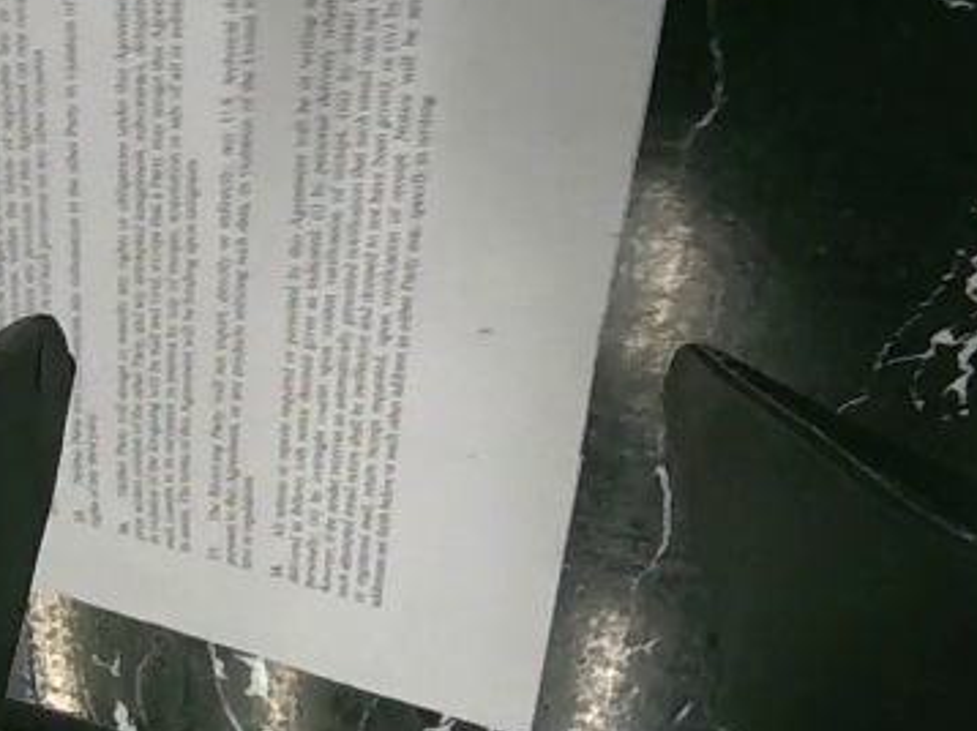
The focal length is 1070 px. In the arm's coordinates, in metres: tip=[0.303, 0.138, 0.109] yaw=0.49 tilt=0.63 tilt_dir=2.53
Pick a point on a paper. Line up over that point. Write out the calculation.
Paper: at (252, 80)
Where the gripper would land: (495, 188)
Gap right in the picture ≈ -0.056 m
Gap up in the picture ≈ 0.022 m
Picture right, in the arm's axes = (cos(yaw), sin(yaw)) = (cos(0.49), sin(0.49)) = (0.882, 0.471)
Picture up, in the arm's axes = (-sin(yaw), cos(yaw)) = (-0.471, 0.882)
Move = gap right × picture right + gap up × picture up = -0.056 × (0.882, 0.471) + 0.022 × (-0.471, 0.882) = (-0.060, -0.007) m
New position = tip + move = (0.303, 0.138) + (-0.060, -0.007) = (0.243, 0.131) m
Length of the move = √((-0.060)² + (-0.007)²) = 0.060 m
Lined up already (within 0.02 m)? 0.060 ≥ 0.02, so no
